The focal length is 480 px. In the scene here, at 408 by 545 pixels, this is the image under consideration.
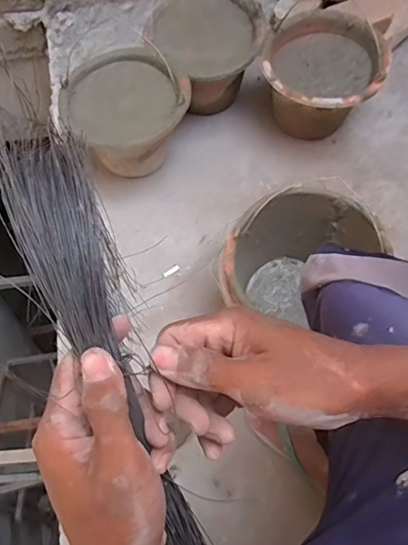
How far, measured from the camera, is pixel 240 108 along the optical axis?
113.8 cm

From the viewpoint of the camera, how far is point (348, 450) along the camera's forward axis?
0.44 meters

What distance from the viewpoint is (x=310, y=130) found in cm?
109.1

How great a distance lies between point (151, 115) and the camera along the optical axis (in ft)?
3.12

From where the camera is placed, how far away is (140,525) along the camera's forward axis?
24.6 centimetres

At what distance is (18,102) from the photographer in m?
1.55

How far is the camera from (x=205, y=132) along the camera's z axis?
111.2 centimetres

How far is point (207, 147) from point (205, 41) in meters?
0.20

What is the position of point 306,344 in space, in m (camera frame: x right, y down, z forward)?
(0.059, 0.042, 0.281)

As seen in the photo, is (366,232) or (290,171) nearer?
(366,232)

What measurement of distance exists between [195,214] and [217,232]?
61 mm

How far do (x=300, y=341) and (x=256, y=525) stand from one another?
595mm

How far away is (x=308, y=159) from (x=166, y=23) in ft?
1.31

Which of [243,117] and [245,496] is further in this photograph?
[243,117]

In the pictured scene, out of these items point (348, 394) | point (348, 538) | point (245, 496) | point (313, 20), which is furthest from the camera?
point (313, 20)

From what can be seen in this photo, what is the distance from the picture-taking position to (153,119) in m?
0.95

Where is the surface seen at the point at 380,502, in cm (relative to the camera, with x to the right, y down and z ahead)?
(15.5, 20.2, 42.2)

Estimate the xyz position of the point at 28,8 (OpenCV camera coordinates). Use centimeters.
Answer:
(-45.6, -68.0, 128.9)

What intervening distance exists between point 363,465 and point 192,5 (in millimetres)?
952

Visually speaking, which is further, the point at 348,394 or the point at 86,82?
the point at 86,82

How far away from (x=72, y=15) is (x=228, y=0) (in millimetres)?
462

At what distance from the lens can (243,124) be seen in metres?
1.13

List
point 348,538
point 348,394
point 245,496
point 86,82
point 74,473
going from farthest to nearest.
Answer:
1. point 86,82
2. point 245,496
3. point 348,538
4. point 348,394
5. point 74,473
